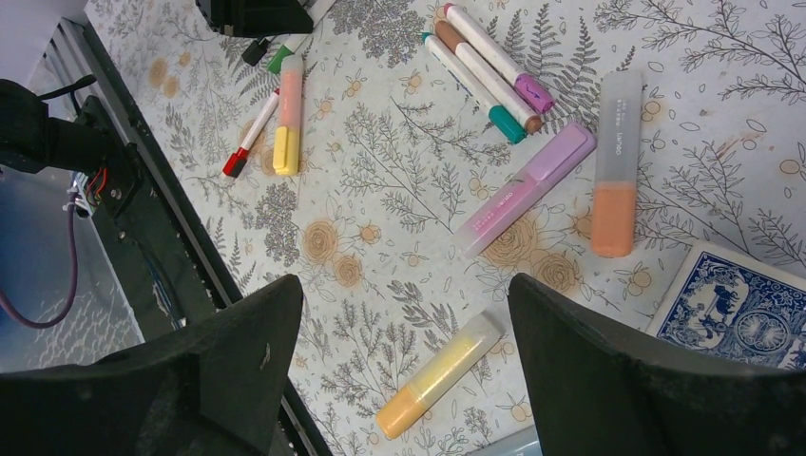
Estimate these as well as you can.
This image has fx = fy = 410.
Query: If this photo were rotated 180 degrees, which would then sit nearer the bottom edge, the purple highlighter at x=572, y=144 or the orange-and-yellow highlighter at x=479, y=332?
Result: the purple highlighter
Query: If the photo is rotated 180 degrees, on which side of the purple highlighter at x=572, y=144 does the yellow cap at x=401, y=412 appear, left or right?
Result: right
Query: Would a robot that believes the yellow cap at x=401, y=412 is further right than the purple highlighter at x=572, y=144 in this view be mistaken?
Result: yes
